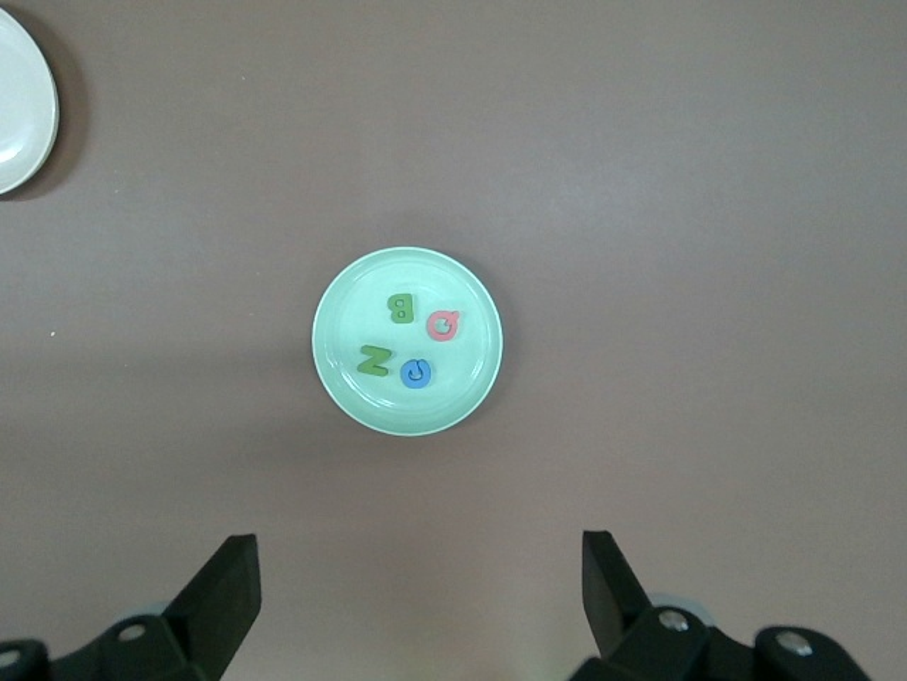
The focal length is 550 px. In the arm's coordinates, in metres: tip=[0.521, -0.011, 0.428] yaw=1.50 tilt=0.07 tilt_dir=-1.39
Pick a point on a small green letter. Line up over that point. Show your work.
Small green letter: at (401, 301)
Going straight down, the gripper lands at: (470, 345)
Gap right in the picture ~ -0.072 m
Gap up in the picture ~ 0.048 m
Picture right, in the arm's axes = (cos(yaw), sin(yaw)) = (cos(1.50), sin(1.50)) = (0.071, 0.997)
Picture up, in the arm's axes = (-sin(yaw), cos(yaw)) = (-0.997, 0.071)
Move = gap right * picture right + gap up * picture up = -0.072 * (0.071, 0.997) + 0.048 * (-0.997, 0.071) = (-0.053, -0.068) m
Target = tip + move = (0.521, -0.011) + (-0.053, -0.068) = (0.468, -0.079) m
Length of the move = sqrt((-0.053)**2 + (-0.068)**2) = 0.086 m
Lined up already (within 0.02 m)? 0.086 >= 0.02, so no
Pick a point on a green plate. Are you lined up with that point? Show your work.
Green plate: at (407, 336)
Going straight down, the gripper lands at: (470, 345)
Gap right in the picture ~ -0.067 m
Gap up in the picture ~ 0.010 m
Picture right, in the arm's axes = (cos(yaw), sin(yaw)) = (cos(1.50), sin(1.50)) = (0.071, 0.997)
Picture up, in the arm's axes = (-sin(yaw), cos(yaw)) = (-0.997, 0.071)
Move = gap right * picture right + gap up * picture up = -0.067 * (0.071, 0.997) + 0.010 * (-0.997, 0.071) = (-0.015, -0.066) m
Target = tip + move = (0.521, -0.011) + (-0.015, -0.066) = (0.506, -0.077) m
Length of the move = sqrt((-0.015)**2 + (-0.066)**2) = 0.068 m
Lined up (within 0.02 m)? 0.068 >= 0.02, so no
